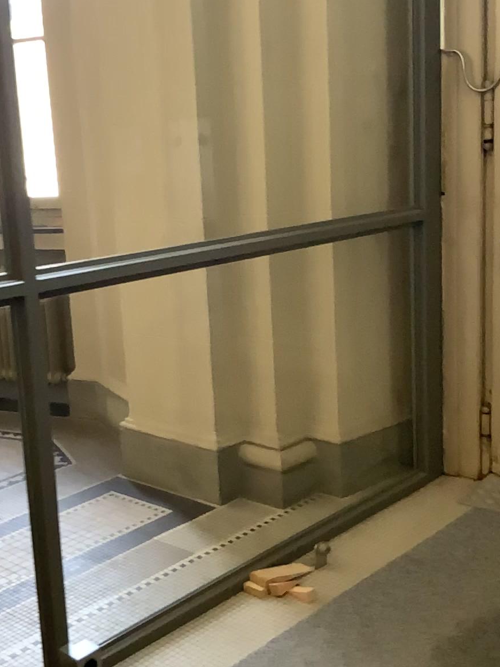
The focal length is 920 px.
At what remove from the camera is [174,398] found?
3934mm

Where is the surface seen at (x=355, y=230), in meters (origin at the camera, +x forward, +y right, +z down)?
(3.47, 0.39, -0.39)

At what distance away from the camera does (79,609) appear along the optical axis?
9.57 feet

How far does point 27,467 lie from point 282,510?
1549 mm

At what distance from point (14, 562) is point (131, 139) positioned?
1.78 metres

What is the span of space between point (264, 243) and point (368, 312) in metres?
1.06

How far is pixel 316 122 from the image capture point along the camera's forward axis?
365 centimetres

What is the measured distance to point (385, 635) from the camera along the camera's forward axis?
2.75m

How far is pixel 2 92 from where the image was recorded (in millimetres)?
2145

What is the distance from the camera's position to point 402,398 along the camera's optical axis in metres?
4.14

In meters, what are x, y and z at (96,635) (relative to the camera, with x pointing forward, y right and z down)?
(2.66, -0.45, 0.88)

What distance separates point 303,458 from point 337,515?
31 centimetres

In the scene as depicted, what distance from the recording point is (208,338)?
3.74 m

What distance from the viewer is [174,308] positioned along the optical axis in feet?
12.6

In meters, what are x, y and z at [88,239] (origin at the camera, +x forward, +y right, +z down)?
(4.78, -0.85, -0.50)

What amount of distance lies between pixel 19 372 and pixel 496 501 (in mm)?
2159

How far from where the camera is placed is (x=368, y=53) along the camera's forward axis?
3674mm
